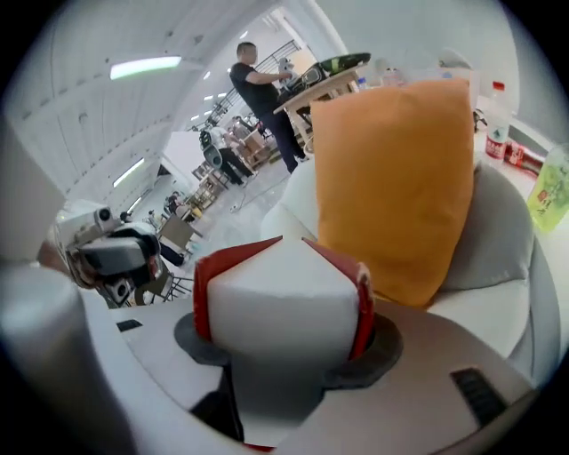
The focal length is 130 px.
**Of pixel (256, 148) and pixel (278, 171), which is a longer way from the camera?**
Pixel (256, 148).

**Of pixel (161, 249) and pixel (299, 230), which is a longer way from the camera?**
Pixel (161, 249).

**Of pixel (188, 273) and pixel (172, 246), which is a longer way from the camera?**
Pixel (172, 246).

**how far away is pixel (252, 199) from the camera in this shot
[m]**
2.17 meters.

